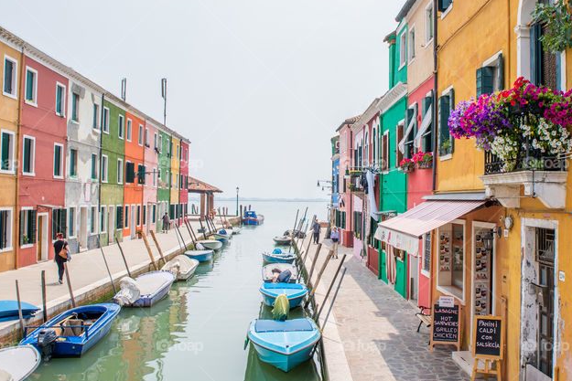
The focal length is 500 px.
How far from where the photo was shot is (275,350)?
10366 millimetres

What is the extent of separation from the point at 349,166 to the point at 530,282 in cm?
2355

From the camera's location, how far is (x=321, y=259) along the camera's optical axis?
87.0ft

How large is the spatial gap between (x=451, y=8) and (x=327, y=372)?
807cm

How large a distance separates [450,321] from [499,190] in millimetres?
3426

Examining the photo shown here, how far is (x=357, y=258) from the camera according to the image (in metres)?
25.5

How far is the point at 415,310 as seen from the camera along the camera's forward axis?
13.4 metres

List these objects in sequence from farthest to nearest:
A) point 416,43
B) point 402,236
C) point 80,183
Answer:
point 80,183 > point 416,43 > point 402,236

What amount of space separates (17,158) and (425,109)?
16.1 metres

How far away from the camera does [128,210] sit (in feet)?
117

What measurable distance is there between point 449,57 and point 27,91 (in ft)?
58.6

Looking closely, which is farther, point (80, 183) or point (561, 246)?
point (80, 183)

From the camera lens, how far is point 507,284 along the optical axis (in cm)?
788

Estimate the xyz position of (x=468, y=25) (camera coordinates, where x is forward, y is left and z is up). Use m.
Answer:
(9.61, -3.66, 3.32)

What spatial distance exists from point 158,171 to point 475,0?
35634mm

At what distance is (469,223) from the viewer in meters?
9.63

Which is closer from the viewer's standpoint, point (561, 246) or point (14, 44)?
point (561, 246)

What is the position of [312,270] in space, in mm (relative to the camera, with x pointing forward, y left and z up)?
(21440, -1192, -3442)

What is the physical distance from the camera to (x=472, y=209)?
316 inches

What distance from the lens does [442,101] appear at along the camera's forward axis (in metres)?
11.0

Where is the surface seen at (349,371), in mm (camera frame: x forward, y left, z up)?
(8796, -1135, -3198)

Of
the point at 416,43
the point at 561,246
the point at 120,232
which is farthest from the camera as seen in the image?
the point at 120,232

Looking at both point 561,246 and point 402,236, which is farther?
point 402,236
